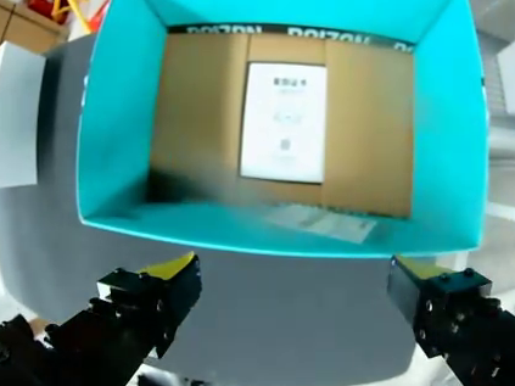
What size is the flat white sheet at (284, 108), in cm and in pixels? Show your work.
Real span ~ 16.4 cm
Edge pixels: (281, 180), (287, 63)
Apparent span = sqrt((287 - 281)**2 + (180 - 63)**2) = 117 px
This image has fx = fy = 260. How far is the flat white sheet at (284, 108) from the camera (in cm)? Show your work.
Distance = focal length * real span / apparent span = 260 * 16.4 / 117 = 36.4 cm
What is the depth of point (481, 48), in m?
0.341
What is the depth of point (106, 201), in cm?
23.5
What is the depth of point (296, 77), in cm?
34.3
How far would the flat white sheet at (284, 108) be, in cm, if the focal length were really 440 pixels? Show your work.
Distance = focal length * real span / apparent span = 440 * 16.4 / 117 = 61.7 cm
